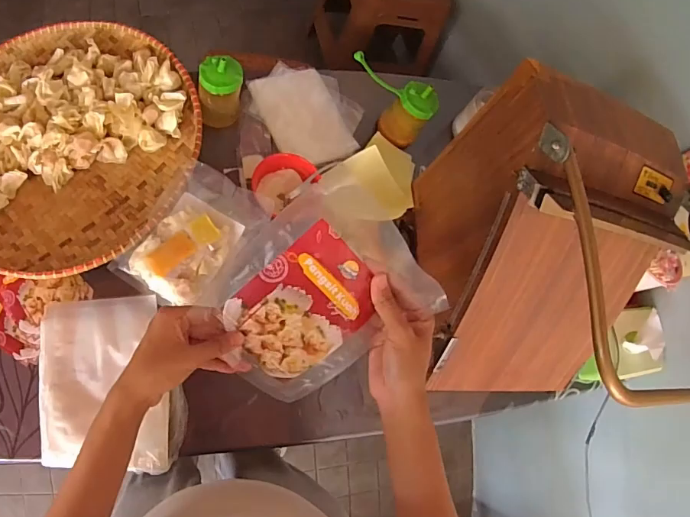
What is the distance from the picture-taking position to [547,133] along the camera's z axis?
0.436 metres

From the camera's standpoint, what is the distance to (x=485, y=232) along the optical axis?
1.828 ft

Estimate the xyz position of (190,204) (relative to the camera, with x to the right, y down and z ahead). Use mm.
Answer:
(-194, -71, 577)

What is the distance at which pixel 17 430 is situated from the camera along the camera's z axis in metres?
0.484

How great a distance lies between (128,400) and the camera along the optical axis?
1.079 feet

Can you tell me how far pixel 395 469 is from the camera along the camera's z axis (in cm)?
38.4

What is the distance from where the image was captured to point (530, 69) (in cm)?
45.8

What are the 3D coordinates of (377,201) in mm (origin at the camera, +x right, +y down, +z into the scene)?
(53, -87, 719)

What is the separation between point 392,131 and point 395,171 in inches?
2.75

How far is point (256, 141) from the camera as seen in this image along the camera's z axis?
700 mm

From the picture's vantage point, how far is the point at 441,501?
14.92 inches

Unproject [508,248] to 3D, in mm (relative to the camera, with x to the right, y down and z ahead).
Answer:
(197, -16, 535)

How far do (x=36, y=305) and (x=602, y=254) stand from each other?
31.78 inches

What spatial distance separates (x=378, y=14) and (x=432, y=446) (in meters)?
1.246

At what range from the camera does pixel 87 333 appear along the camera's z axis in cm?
52.3

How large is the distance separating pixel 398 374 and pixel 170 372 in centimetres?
19.1
